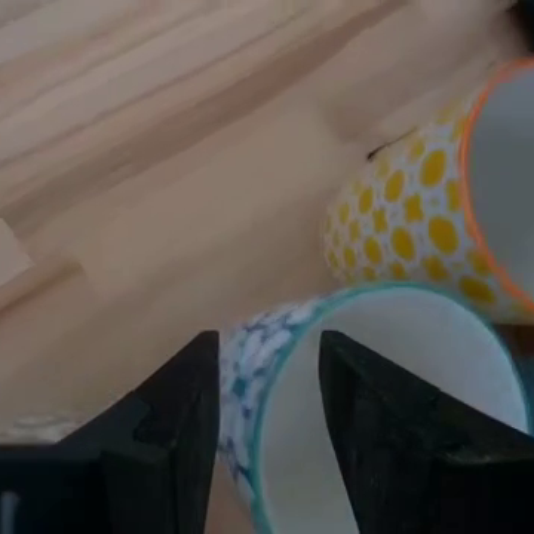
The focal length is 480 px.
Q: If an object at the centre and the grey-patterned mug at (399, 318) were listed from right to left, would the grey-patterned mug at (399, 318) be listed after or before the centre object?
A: before
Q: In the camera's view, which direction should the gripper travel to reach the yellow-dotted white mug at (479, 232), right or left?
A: right
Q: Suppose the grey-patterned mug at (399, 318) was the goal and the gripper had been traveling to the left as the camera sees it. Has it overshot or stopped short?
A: overshot
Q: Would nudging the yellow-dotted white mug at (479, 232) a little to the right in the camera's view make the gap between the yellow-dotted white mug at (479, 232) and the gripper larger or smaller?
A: larger
